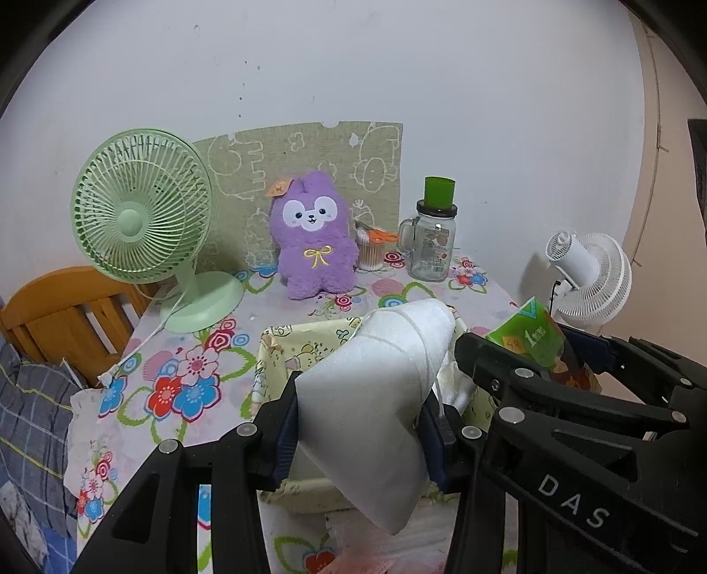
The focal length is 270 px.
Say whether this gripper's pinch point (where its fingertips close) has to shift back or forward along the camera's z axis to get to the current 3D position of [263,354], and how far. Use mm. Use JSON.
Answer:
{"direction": "forward", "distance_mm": 92}

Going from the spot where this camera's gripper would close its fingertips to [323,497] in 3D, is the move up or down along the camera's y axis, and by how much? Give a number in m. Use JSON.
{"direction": "down", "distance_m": 0.078}

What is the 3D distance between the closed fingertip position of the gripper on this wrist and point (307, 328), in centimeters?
13.0

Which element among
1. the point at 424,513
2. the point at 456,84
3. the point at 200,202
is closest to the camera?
the point at 424,513

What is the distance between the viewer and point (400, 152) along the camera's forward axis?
468mm

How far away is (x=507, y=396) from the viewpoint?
0.074 meters

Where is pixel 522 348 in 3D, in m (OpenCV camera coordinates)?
(0.075, 0.018, 0.106)

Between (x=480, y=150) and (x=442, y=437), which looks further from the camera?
(x=480, y=150)

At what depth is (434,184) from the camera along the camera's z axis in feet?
1.311

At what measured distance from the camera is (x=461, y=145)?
47.6cm

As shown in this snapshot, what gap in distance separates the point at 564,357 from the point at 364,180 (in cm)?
48.1

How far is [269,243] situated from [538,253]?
76.4 centimetres

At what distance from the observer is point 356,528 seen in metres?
0.169

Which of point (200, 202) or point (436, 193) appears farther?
point (436, 193)

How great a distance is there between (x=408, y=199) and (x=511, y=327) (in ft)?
1.589

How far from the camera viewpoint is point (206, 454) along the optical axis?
0.216 ft

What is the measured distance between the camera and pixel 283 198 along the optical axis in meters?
0.424

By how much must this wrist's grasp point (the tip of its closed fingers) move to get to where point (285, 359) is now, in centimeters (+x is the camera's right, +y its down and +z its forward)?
(-7.2, 1.7, 13.6)

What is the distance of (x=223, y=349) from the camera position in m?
0.359

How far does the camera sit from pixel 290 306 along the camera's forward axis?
43.8 centimetres

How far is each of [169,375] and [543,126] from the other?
3.119 ft

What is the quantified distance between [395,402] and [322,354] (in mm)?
190

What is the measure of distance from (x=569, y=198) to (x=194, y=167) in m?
0.935

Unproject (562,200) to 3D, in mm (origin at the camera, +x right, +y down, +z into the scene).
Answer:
(621, -328, 598)

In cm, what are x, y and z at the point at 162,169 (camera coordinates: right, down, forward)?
(-21.8, -15.6, 21.7)

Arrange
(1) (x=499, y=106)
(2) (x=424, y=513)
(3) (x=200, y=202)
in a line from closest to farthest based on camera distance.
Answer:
(2) (x=424, y=513), (3) (x=200, y=202), (1) (x=499, y=106)
